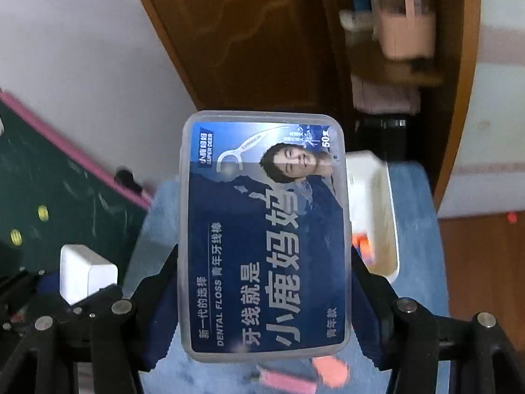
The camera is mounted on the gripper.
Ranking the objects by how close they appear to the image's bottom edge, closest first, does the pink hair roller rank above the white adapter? Yes.
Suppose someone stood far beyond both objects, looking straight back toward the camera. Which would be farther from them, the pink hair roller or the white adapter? The white adapter.
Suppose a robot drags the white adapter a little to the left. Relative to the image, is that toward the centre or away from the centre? Away from the centre.
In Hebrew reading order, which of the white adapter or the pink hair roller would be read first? The pink hair roller.
